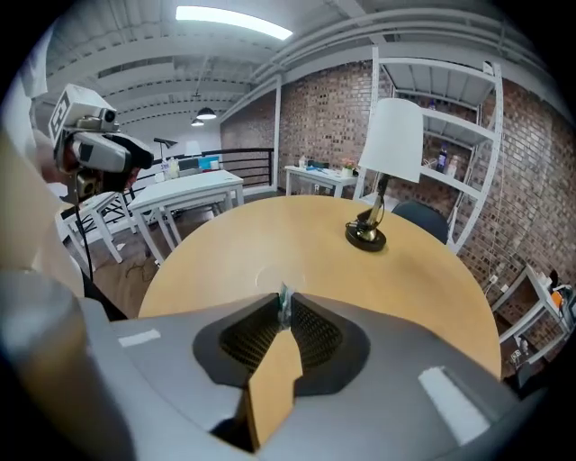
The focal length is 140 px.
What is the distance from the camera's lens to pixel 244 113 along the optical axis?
3.453 meters

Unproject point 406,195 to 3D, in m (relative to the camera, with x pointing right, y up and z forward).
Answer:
(1.438, 0.404, 1.328)

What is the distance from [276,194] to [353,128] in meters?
2.040

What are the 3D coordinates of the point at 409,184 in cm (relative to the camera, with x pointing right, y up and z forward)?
(143.9, 53.5, 126.3)

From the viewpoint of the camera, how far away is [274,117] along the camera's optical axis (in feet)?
8.413

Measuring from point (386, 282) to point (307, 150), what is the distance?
2.552 meters

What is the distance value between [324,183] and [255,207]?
3.557 feet

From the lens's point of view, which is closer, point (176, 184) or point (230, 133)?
point (176, 184)

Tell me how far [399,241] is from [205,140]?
22.677ft

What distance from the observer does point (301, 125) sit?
2154 millimetres

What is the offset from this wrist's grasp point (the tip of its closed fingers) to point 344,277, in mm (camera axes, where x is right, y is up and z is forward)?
(131, -55, 173)

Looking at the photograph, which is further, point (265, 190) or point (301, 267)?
point (265, 190)

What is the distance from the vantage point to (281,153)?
2.844 m

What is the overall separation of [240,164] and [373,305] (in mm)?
3850

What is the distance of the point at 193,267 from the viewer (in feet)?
0.901

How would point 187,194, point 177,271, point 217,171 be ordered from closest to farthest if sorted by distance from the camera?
1. point 177,271
2. point 187,194
3. point 217,171

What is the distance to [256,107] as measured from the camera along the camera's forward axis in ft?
9.620

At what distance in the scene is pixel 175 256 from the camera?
0.297 meters

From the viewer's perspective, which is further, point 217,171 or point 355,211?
point 217,171

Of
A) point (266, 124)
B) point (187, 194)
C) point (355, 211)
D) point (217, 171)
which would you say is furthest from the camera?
point (266, 124)

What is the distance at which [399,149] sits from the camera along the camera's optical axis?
21.5cm

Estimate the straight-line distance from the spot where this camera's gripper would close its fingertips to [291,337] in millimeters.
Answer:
134

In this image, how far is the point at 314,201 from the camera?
0.666 m

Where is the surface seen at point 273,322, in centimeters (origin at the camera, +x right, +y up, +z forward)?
(-1.2, -7.7, 9.8)

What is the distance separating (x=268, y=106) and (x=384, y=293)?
12.830ft

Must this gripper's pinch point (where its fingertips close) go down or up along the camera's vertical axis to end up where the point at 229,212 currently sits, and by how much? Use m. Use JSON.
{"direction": "up", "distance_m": 0.117}

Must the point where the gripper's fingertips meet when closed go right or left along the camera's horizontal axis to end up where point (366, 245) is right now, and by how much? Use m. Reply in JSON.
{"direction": "right", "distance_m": 0.227}
